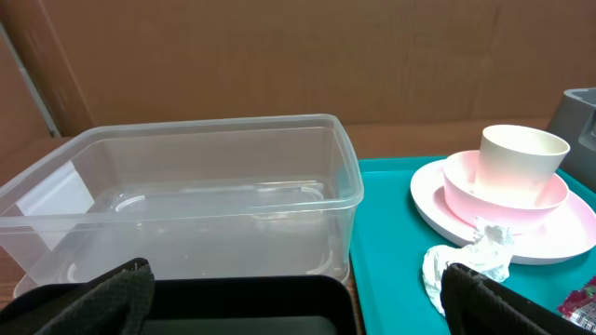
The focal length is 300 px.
Which direction in the picture, left or right, would the white tissue at x=485, y=255 travel if it were pushed directly away from the gripper? right
If the gripper must move toward the white tissue at x=485, y=255, should it shift left or right in this view? right
